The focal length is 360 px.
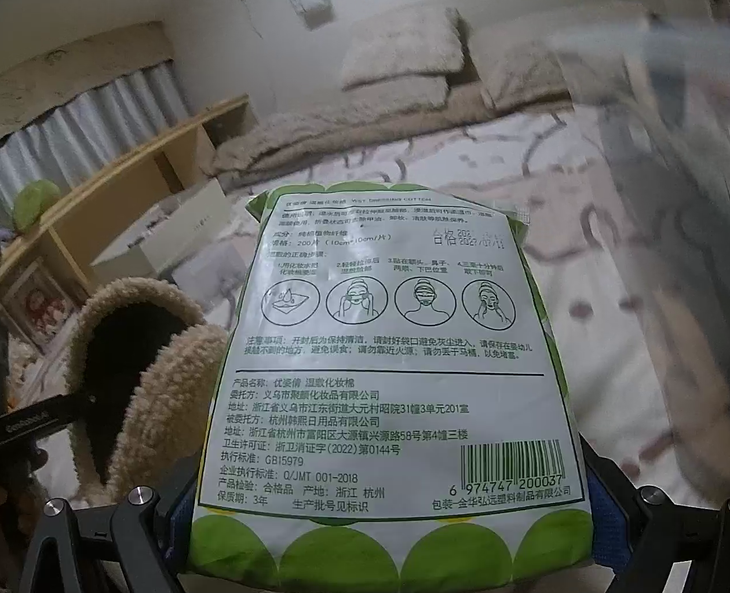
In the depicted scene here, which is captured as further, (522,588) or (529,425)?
(522,588)

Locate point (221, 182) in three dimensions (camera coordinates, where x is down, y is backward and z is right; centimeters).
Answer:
(-38.9, -110.5, -49.1)

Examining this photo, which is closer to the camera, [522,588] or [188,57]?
[522,588]

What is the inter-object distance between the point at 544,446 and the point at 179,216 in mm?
797

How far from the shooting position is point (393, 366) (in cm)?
9.5

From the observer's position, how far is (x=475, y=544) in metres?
0.064

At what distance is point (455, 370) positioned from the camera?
0.309 feet

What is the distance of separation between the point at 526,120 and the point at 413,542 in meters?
0.775

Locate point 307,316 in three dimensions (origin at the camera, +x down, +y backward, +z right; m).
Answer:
(0.006, -0.107, -0.017)

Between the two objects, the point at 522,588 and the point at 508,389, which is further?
the point at 522,588

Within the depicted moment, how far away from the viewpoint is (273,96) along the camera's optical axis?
130.9 cm

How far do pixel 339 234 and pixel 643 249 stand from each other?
0.209 meters

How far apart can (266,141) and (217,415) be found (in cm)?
106.2

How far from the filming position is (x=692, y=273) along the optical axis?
13.7 centimetres

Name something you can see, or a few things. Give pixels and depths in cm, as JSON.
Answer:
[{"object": "green cotton-pad pack", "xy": [393, 377], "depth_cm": 9.3}]

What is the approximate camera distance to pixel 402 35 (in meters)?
0.867

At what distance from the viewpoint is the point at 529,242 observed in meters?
0.337

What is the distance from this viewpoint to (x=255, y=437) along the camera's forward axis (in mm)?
83
